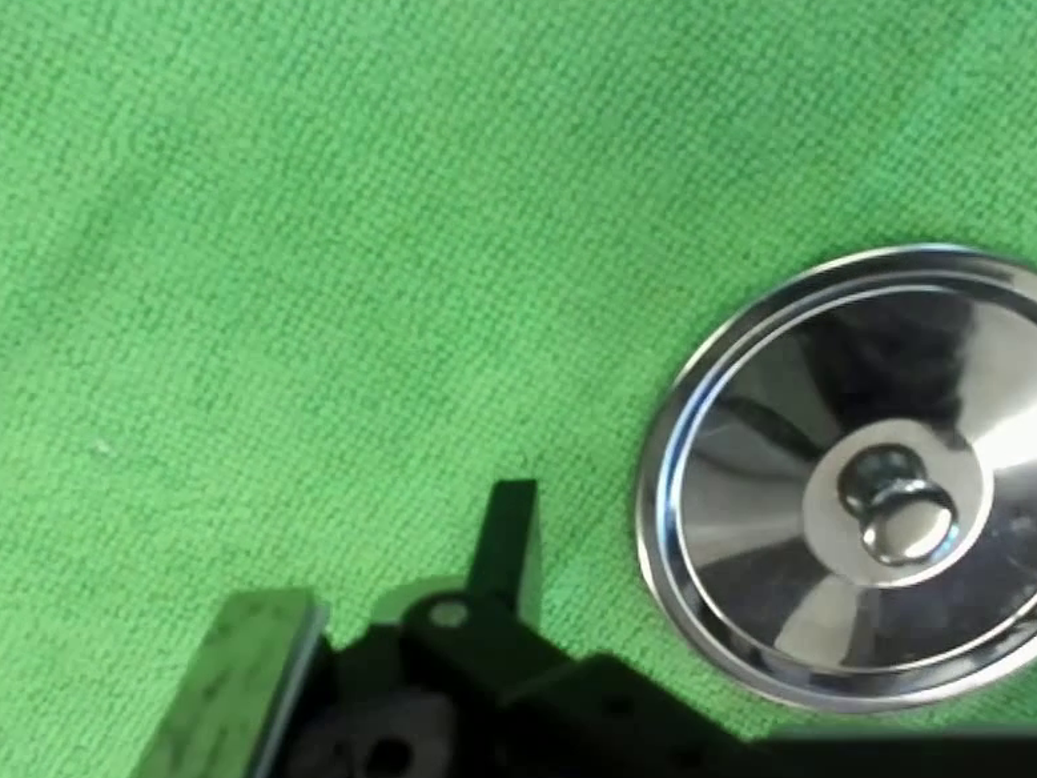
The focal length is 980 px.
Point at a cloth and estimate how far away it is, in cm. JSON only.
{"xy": [292, 208], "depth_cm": 16.2}
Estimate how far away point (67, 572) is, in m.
0.185
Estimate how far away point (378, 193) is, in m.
0.162
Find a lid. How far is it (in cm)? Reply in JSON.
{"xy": [895, 408], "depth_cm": 17.7}
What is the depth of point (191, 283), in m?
0.166
